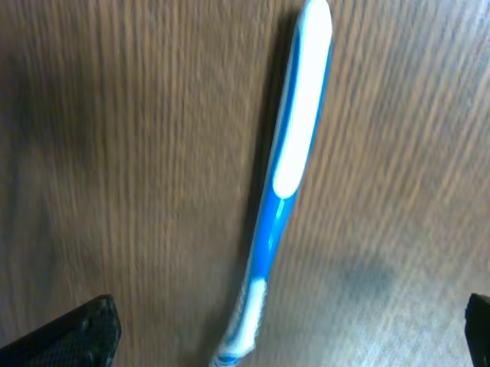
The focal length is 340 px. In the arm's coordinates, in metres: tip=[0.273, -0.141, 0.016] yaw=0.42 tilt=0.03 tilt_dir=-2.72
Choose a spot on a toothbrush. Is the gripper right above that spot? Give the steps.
Toothbrush: at (311, 42)
Going straight down, the gripper lands at: (285, 259)
Error right in the image ≈ 0.006 m
Error up in the image ≈ 0.070 m
Image right, in the arm's axes = (cos(yaw), sin(yaw)) = (cos(0.42), sin(0.42)) = (0.913, 0.408)
Image up, in the arm's axes = (-sin(yaw), cos(yaw)) = (-0.408, 0.913)
Move = error right × image right + error up × image up = 0.006 × (0.913, 0.408) + 0.070 × (-0.408, 0.913) = (-0.023, 0.066) m
Target = tip + move = (0.273, -0.141) + (-0.023, 0.066) = (0.250, -0.075) m
Length of the move = √((-0.023)² + 0.066²) = 0.070 m
Lined up (within 0.02 m)? 0.070 ≥ 0.02, so no
